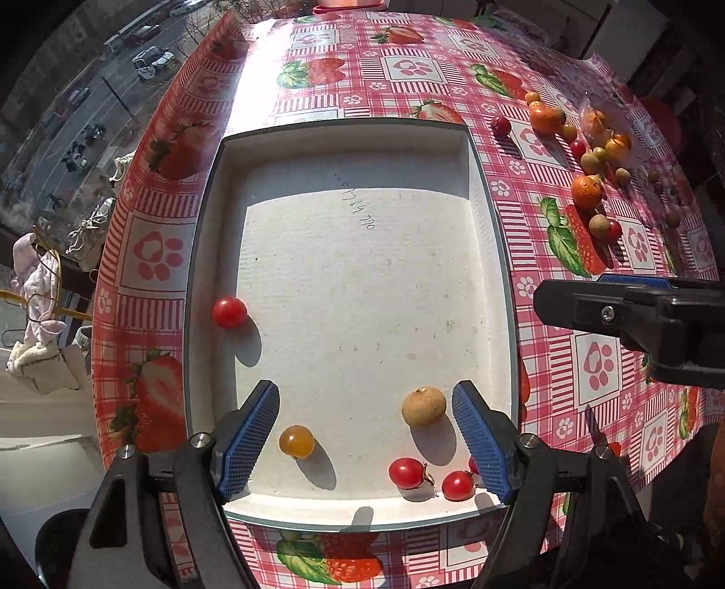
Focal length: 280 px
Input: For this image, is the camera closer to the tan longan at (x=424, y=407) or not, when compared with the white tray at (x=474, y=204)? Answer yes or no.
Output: yes
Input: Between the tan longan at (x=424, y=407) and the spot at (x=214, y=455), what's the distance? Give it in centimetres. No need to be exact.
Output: 12 cm
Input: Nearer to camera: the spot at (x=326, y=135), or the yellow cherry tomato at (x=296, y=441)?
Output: the yellow cherry tomato at (x=296, y=441)
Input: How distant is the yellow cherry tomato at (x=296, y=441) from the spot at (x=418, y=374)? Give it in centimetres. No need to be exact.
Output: 9 cm
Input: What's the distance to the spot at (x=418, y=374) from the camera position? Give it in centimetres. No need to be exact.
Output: 18 cm
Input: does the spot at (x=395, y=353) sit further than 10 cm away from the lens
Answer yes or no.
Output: yes
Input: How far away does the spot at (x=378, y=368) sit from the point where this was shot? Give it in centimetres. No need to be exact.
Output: 18 cm
